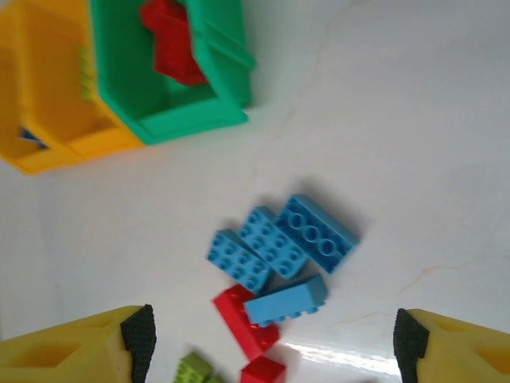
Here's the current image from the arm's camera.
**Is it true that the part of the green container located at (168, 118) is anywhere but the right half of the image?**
yes

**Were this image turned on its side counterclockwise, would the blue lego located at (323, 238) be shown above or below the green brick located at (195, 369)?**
above

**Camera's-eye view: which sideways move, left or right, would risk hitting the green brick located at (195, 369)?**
left

